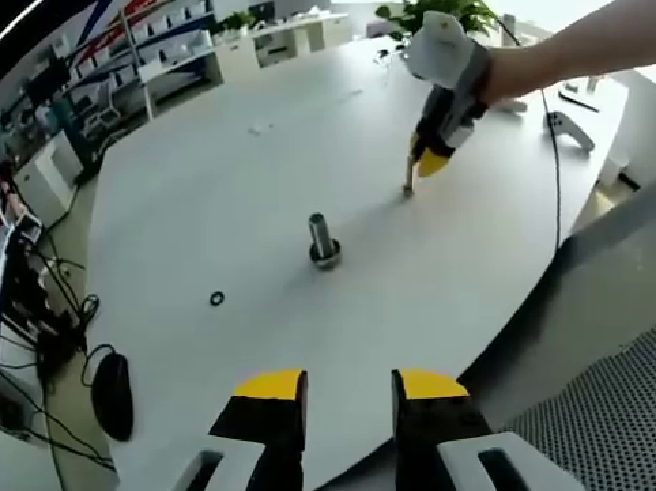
Q: how much deeper in the frame is the spot at 336,37 than the spot at 369,412
[A] 237 centimeters [B] 505 centimeters
A: A
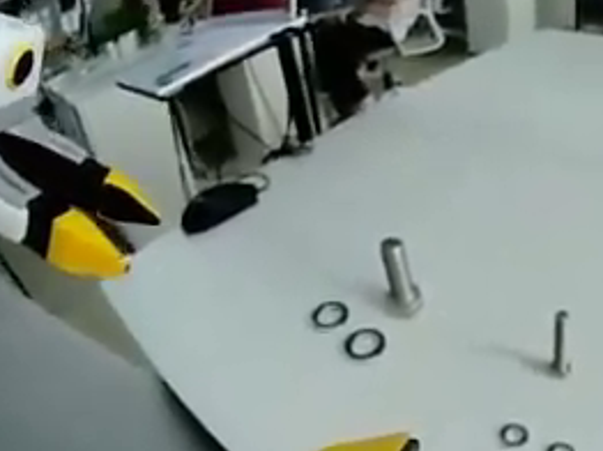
Q: how much deeper in the frame is the spot at 452,130 than the threaded stud seen at 560,339
[A] 61 centimeters [B] 95 centimeters [C] 146 centimeters [D] 40 centimeters
A: D
